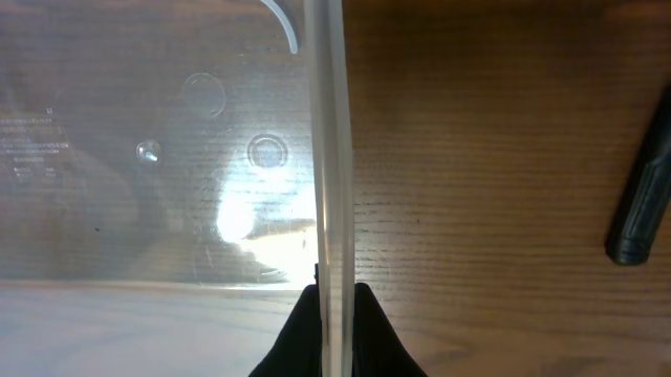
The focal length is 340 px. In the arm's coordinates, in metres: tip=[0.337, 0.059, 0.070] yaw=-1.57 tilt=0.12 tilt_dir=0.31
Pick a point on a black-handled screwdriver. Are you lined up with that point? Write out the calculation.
Black-handled screwdriver: at (646, 195)
Going straight down, the gripper lands at: (339, 205)
Offset right in the image ≈ 0.141 m
Offset up in the image ≈ 0.012 m
Image right, in the arm's axes = (cos(yaw), sin(yaw)) = (cos(-1.57), sin(-1.57)) = (0.001, -1.000)
Image up, in the arm's axes = (-sin(yaw), cos(yaw)) = (1.000, 0.001)
Move = offset right × image right + offset up × image up = 0.141 × (0.001, -1.000) + 0.012 × (1.000, 0.001) = (0.012, -0.141) m
Goal = tip + move = (0.337, 0.059) + (0.012, -0.141) = (0.349, -0.082) m
Length of the move = √(0.012² + (-0.141)²) = 0.142 m
Lined up (within 0.02 m)? 0.142 ≥ 0.02, so no
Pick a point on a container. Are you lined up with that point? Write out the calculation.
Container: at (175, 109)
Going straight down, the gripper lands at: (339, 205)
Offset right in the image ≈ -0.079 m
Offset up in the image ≈ 0.048 m
Image right, in the arm's axes = (cos(yaw), sin(yaw)) = (cos(-1.57), sin(-1.57)) = (0.001, -1.000)
Image up, in the arm's axes = (-sin(yaw), cos(yaw)) = (1.000, 0.001)
Move = offset right × image right + offset up × image up = -0.079 × (0.001, -1.000) + 0.048 × (1.000, 0.001) = (0.048, 0.079) m
Goal = tip + move = (0.337, 0.059) + (0.048, 0.079) = (0.385, 0.138) m
Length of the move = √(0.048² + 0.079²) = 0.092 m
Lined up (within 0.02 m)? 0.092 ≥ 0.02, so no
